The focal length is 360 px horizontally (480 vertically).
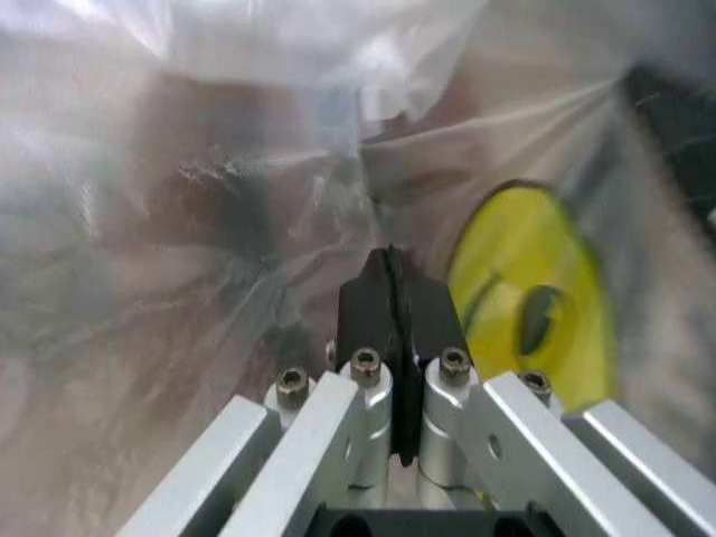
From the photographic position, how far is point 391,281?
12.2 centimetres
